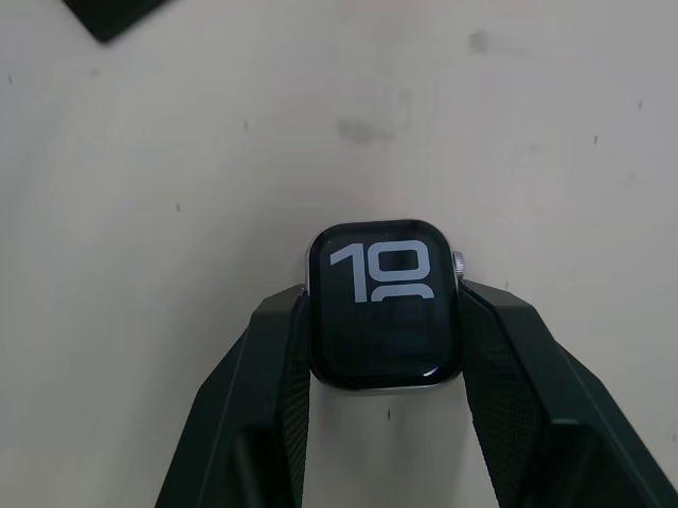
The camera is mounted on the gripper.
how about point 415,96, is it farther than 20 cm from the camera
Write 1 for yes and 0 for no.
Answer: 0
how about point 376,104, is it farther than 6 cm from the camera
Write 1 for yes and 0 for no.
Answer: 1
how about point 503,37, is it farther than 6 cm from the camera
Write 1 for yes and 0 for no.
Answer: 1
